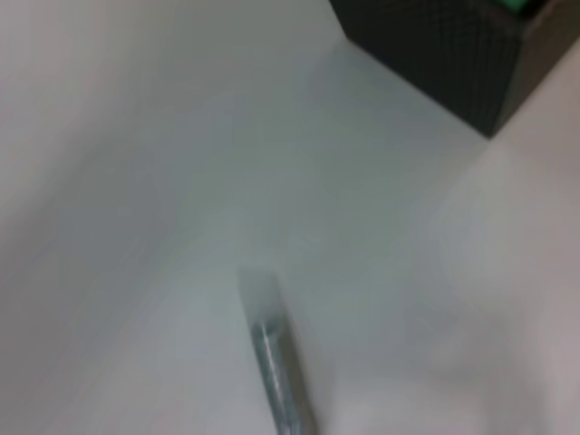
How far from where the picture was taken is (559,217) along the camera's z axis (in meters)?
0.196

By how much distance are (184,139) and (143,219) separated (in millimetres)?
39

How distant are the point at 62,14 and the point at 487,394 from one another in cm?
24.3

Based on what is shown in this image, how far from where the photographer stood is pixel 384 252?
0.211 m

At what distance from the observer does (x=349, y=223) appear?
8.46 inches

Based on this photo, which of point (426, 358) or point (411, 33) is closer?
point (411, 33)

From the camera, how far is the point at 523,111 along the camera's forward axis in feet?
0.661

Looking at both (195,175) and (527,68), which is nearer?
(527,68)

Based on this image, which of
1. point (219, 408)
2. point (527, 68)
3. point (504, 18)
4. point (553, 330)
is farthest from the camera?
point (219, 408)

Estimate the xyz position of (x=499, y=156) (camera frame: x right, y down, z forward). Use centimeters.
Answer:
(7.5, -2.3, 20.2)

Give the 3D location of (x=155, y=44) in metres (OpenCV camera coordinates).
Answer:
(-0.062, -0.076, 0.242)

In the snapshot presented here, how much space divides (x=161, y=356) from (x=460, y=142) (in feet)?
0.487

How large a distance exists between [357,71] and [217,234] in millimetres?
87

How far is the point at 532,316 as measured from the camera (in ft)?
0.643

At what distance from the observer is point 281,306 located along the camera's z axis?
0.220 meters

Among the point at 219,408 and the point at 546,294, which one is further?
the point at 219,408

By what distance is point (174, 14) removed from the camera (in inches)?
9.49

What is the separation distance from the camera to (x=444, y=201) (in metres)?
0.206

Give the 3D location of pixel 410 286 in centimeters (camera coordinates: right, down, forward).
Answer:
(4.3, 2.6, 20.7)

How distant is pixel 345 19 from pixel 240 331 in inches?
4.97

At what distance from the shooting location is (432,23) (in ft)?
0.449

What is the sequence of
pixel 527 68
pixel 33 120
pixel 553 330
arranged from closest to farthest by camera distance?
1. pixel 527 68
2. pixel 553 330
3. pixel 33 120

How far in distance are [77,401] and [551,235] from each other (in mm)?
204
